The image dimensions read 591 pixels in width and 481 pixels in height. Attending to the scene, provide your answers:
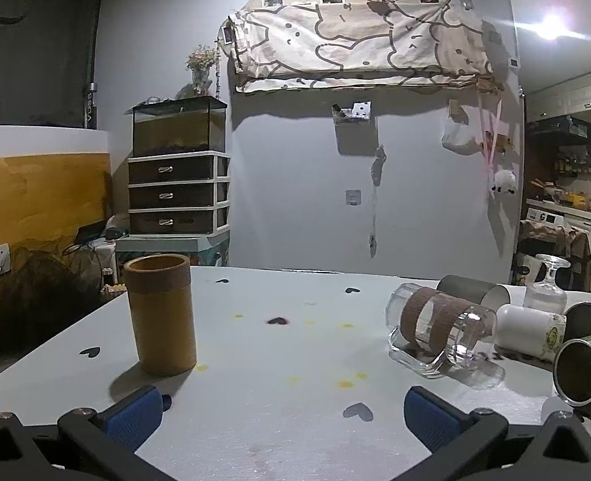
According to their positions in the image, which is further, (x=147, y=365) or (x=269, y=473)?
(x=147, y=365)

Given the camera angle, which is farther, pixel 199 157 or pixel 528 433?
pixel 199 157

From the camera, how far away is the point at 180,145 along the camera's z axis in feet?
3.89

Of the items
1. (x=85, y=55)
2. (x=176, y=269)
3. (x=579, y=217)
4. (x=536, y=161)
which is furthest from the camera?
(x=536, y=161)

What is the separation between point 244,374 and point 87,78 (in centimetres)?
153.4

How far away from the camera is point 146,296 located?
336 mm

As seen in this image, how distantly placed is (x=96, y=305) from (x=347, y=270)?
88.1cm

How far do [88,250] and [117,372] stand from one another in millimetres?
895

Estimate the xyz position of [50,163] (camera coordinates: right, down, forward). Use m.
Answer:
(-0.838, -0.306, 1.054)

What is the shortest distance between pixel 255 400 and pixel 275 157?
111.2 cm

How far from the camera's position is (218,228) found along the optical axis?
1.26 m

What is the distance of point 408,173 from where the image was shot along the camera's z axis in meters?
1.28

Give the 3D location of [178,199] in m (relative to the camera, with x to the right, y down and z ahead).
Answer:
(-0.387, -0.143, 1.177)

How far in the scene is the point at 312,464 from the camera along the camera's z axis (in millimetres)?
237

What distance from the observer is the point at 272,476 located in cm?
22.3

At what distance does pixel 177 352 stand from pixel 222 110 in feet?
3.63

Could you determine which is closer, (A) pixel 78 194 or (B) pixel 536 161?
(A) pixel 78 194

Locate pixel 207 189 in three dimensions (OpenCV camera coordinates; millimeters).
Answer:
(-285, -171, 1168)

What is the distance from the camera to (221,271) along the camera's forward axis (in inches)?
29.96

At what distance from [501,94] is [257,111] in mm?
925

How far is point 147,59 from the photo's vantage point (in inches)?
51.80

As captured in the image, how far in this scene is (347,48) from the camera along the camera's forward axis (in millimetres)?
1191

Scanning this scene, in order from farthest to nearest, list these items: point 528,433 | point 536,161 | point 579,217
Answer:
point 536,161 > point 579,217 > point 528,433
